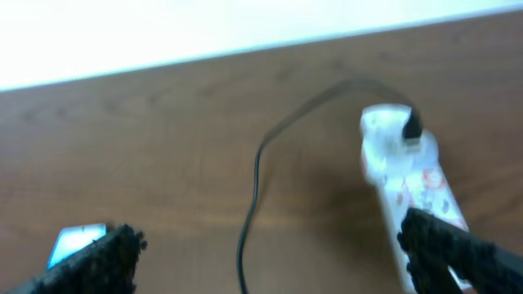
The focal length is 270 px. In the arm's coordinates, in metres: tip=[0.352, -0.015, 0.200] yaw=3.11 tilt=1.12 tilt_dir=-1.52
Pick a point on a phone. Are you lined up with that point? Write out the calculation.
Phone: at (78, 236)
Spot straight below the gripper: below the image
Gap right in the image ≈ -0.272 m
Gap up in the image ≈ 0.089 m
Image right, in the arm's axes = (cos(yaw), sin(yaw)) = (cos(3.11), sin(3.11)) = (-1.000, 0.032)
Image up, in the arm's axes = (-sin(yaw), cos(yaw)) = (-0.032, -1.000)
Move = gap right × image right + gap up × image up = -0.272 × (-1.000, 0.032) + 0.089 × (-0.032, -1.000) = (0.269, -0.098) m
New position = tip + move = (0.352, -0.015) + (0.269, -0.098) = (0.621, -0.113) m
Distance to move = √(0.269² + (-0.098)²) = 0.286 m
Lined up (within 0.02 m)? 0.286 ≥ 0.02, so no
